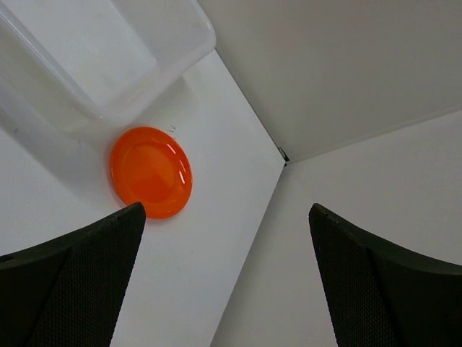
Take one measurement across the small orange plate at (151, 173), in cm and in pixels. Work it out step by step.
Actual span ≈ 14.8 cm
Edge pixels: (113, 148), (189, 195)
Apparent span = √((189 − 113)² + (195 − 148)²) = 89 px
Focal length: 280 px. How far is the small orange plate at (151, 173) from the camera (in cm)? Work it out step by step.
Depth = focal length × actual span ÷ apparent span = 280 × 14.8 ÷ 89 = 46.6 cm
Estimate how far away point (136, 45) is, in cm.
50.3
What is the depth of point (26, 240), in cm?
31.3
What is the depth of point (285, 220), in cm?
67.1
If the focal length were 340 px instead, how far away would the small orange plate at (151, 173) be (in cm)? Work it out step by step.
Depth = focal length × actual span ÷ apparent span = 340 × 14.8 ÷ 89 = 56.5 cm
